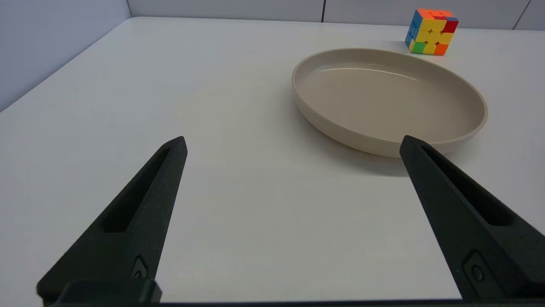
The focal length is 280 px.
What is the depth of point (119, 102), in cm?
33.0
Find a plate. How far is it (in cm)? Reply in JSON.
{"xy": [377, 95], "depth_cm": 34.7}
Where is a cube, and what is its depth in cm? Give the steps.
Location: (434, 24)
Opposite edges: (410, 25), (451, 38)
Apparent size = √((451 - 410)² + (38 - 25)²) = 43 px
Physical size ≈ 7.0 cm
Depth = focal length × physical size / apparent size = 280 × 7.0 / 43 = 45.6 cm
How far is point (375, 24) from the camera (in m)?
0.58
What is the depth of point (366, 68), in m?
0.39
